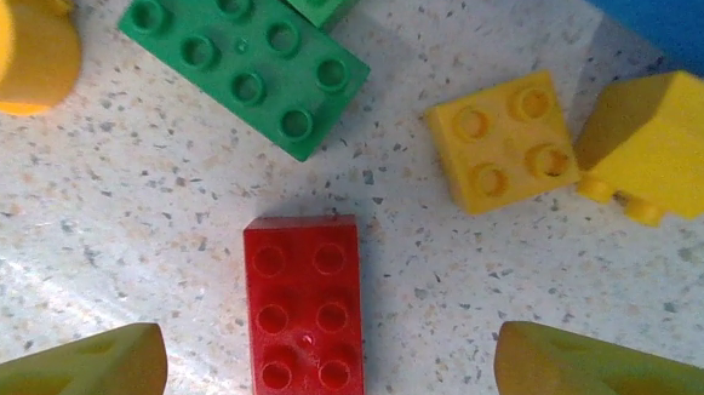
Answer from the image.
How far forward along the gripper's pointing direction does the yellow plastic brick seen at (642, 144) sit relative to the gripper's fingertips in centimetres? Answer in JSON.
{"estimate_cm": 4.1}
Up-down offset from the TCP line to the yellow lego seen at (503, 142), per the wrist camera in centimetres? Answer in JSON. Count up as positive.
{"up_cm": 2.3}
To reach the small green plastic studded brick seen at (198, 15), how far do I go left or right, up or down, forward or back in centimetres? Answer in JSON. Positive means right and up and forward.
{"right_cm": -3.5, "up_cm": 5.4, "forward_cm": 6.4}
For the next grasp on the yellow lego seen at (503, 142), shift left or shift right? Answer in JSON.
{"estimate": "right"}
You're looking through the wrist camera. How would you move to aim straight at the yellow plastic brick seen at (642, 144) in centimetres? Answer in JSON. Use signs: + is right and up.
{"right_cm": 7.9, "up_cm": 2.6}
How far forward until the jaws are level with the yellow lego seen at (503, 142) in centimetres? Answer in JSON.
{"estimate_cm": 4.9}
